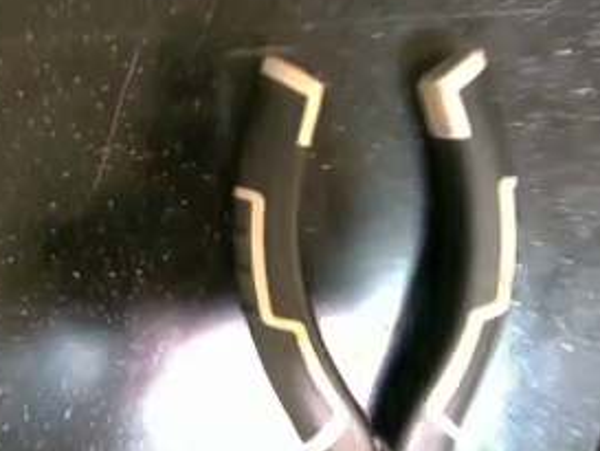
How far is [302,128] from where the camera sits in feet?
0.447

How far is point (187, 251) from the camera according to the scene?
153mm

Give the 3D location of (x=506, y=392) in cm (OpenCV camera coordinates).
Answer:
(4.7, 3.8, 17.2)

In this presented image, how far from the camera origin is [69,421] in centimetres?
15.6

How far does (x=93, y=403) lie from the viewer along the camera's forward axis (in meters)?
0.156

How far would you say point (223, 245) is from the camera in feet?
0.505

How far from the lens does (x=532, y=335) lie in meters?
0.170

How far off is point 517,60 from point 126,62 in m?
0.084

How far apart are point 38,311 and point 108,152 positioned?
3.8 centimetres

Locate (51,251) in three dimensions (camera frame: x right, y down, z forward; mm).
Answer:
(-53, 6, 148)

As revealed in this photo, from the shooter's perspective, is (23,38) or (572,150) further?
(572,150)

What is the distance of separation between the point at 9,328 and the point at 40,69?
0.056 meters

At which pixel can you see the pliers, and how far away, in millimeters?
(275, 273), 141 millimeters

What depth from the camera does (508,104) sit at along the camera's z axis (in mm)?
159

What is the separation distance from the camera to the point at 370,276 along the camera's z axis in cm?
16.1

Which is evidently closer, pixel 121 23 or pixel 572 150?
pixel 121 23

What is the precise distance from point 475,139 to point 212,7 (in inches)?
2.34

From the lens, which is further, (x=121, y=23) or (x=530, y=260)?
(x=530, y=260)
